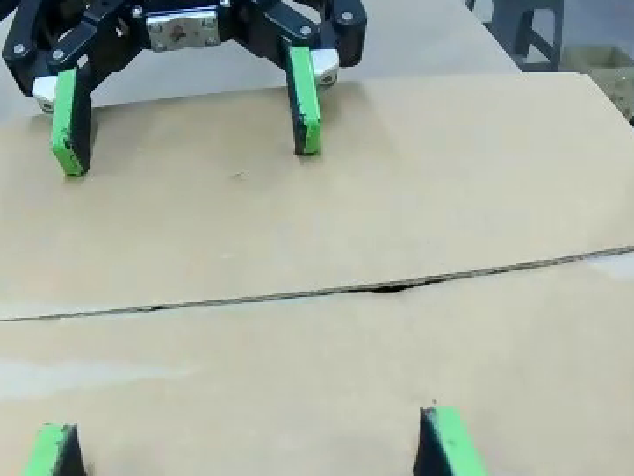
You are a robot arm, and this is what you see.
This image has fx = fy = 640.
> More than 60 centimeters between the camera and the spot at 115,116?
No
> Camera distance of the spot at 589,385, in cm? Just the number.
16.4
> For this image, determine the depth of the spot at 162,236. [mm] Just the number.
205
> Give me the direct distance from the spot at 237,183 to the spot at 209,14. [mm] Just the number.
80
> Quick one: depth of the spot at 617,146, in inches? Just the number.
9.7
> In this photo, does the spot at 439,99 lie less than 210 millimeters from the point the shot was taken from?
No
